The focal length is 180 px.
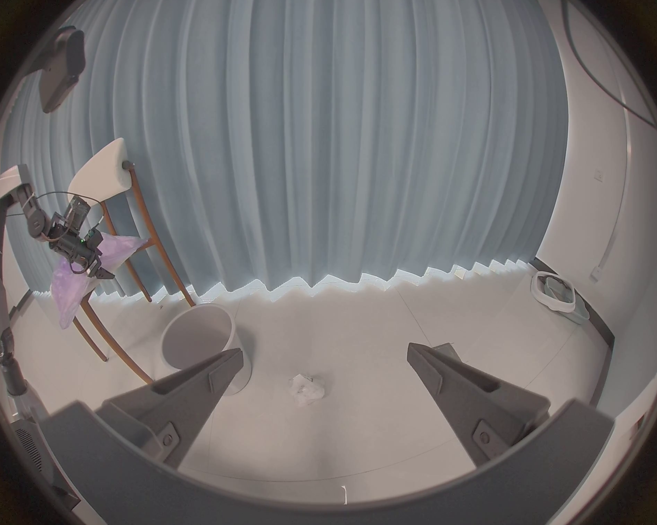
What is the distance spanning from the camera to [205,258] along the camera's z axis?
0.735m

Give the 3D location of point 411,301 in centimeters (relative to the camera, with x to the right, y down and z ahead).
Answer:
(37.0, 17.5, 75.1)

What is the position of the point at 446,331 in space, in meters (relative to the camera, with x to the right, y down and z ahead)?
(0.469, 0.272, 0.605)

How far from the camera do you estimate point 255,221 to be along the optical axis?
62.3 centimetres

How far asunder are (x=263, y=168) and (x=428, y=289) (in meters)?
0.884

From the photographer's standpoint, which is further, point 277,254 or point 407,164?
point 277,254

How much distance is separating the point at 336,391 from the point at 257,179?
72.8 centimetres

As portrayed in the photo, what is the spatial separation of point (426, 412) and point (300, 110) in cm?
100.7

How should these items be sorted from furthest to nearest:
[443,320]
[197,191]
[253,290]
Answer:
[253,290] → [443,320] → [197,191]

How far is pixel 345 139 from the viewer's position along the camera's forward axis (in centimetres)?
55.0

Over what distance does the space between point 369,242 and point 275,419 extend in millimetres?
732

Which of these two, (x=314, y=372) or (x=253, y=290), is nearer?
(x=314, y=372)

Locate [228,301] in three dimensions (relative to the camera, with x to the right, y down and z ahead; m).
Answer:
(-0.481, 0.187, 0.780)

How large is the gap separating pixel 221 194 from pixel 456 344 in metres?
1.048

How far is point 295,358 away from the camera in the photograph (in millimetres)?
562

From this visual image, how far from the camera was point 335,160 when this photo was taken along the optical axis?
0.602 meters

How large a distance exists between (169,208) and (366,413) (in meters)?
0.987

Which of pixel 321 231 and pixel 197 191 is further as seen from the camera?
pixel 321 231

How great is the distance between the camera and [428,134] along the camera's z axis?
0.526m

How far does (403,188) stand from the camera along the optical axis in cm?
64.0

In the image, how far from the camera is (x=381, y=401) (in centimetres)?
43.6

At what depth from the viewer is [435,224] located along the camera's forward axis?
73.1 cm

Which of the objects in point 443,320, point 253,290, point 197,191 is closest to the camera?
point 197,191
